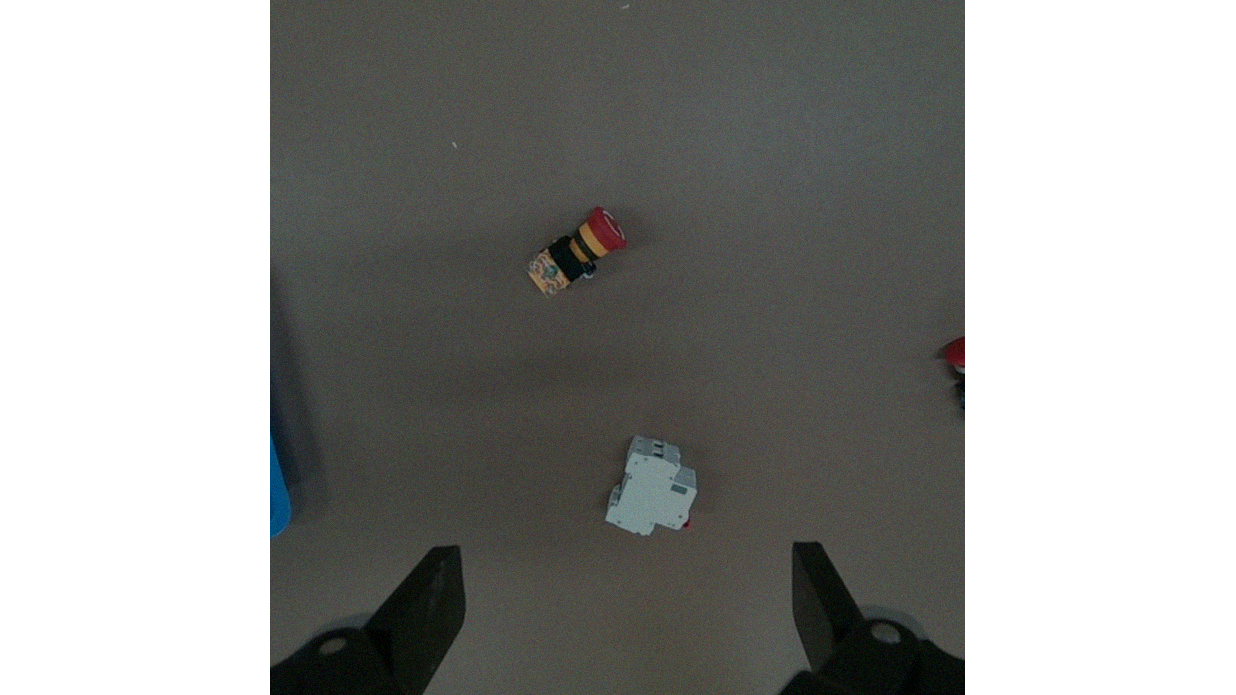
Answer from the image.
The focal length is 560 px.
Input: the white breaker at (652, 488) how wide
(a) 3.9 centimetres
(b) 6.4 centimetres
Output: b
